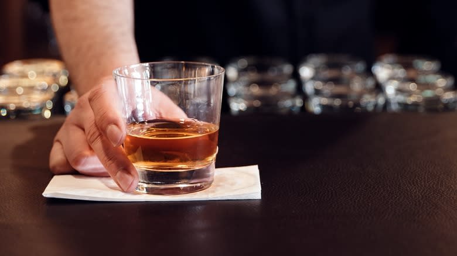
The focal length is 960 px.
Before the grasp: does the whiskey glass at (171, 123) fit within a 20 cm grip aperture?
yep

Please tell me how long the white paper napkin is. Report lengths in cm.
16.2 cm, roughly.

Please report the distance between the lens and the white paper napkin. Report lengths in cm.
I'd estimate 71.1 cm.

